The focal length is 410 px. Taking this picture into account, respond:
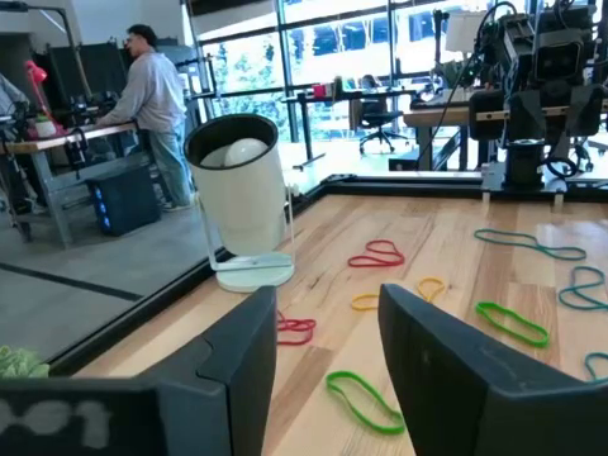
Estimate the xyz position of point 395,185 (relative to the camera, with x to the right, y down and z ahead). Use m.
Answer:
(0.181, -0.084, 0.818)

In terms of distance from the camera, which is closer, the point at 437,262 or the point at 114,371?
the point at 114,371

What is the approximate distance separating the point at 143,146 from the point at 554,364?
340.2 centimetres

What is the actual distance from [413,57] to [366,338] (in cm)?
392.8

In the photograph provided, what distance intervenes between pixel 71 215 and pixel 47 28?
1.656 m

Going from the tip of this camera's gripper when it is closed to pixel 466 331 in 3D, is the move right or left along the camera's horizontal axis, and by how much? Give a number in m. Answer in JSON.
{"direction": "right", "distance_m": 0.023}

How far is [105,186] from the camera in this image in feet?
10.315

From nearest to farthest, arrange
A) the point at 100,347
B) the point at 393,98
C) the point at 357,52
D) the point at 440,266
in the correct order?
the point at 100,347 < the point at 440,266 < the point at 393,98 < the point at 357,52

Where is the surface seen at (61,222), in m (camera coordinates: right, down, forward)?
(-1.890, -0.045, 3.130)

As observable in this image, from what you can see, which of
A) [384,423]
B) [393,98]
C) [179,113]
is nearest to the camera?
[384,423]

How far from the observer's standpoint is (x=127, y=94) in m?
2.940

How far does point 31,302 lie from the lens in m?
2.374

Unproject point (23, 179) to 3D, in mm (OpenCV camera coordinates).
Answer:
(-2340, -407, 3338)

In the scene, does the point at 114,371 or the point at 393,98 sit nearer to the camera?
the point at 114,371

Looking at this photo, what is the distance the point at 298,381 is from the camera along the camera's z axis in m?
0.348

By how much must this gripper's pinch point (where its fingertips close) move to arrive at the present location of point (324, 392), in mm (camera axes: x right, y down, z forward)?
(9, 114, 224)

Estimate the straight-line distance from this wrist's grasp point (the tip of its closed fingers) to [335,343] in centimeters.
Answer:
29.8

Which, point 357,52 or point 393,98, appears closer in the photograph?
point 393,98

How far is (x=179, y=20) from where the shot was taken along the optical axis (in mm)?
4467

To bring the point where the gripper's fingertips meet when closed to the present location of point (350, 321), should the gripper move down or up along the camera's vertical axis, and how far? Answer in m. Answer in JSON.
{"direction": "down", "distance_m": 0.076}

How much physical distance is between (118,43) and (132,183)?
1.367 metres

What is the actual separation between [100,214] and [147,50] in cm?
132.0

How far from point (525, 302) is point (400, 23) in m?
3.944

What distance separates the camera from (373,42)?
3.960m

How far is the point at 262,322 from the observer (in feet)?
0.265

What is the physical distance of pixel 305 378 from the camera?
0.351 m

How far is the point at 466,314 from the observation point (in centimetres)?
41.2
